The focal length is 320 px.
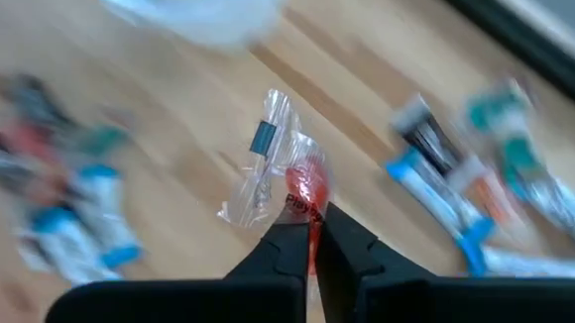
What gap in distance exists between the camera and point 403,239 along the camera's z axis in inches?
10.99

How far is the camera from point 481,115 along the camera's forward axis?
0.27 meters

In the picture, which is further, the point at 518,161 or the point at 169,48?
the point at 169,48

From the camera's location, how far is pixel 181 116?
0.30 meters

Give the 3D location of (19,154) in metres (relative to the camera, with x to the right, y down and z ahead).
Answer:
(-0.266, -0.007, 0.313)

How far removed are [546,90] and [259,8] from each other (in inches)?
10.11

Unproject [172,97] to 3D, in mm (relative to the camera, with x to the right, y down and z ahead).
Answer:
(-110, -61, 303)

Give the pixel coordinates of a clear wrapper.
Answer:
(301, 189)

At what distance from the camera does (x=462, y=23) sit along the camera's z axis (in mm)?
275

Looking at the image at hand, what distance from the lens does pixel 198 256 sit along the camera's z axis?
0.30m

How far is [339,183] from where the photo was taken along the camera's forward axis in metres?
0.29

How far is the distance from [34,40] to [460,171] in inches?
16.74

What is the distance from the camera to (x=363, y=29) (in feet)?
0.94

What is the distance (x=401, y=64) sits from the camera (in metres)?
0.28

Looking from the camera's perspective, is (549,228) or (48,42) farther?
(48,42)

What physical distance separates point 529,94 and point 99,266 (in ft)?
1.34

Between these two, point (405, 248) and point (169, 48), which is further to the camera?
point (169, 48)

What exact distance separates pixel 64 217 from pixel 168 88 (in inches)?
6.01
